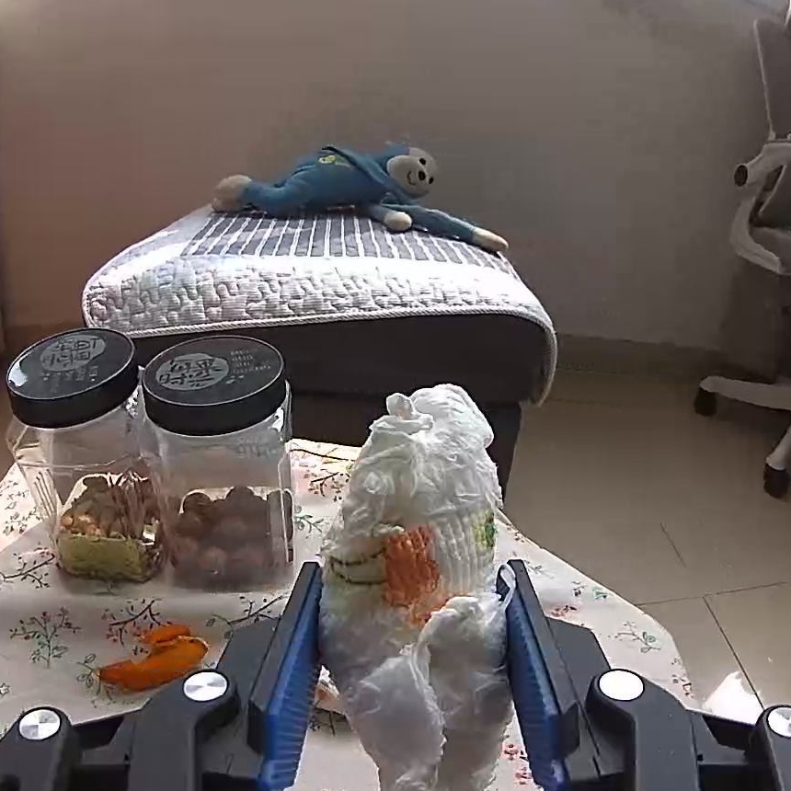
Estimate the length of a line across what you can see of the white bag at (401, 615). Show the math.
Real size: about 3.5 cm
Opposite edges: (322, 617), (504, 613)
Apparent size = sqrt((504 - 322)^2 + (617 - 613)^2) = 182 px
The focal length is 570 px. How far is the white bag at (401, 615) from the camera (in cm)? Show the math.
Distance from the camera = focal length * real size / apparent size = 570 * 3.5 / 182 = 11.0 cm
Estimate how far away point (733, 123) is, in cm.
106.0
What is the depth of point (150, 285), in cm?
59.7
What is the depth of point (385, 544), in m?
0.10
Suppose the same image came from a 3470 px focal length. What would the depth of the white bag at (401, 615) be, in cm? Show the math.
Distance from the camera = focal length * real size / apparent size = 3470 * 3.5 / 182 = 66.7 cm
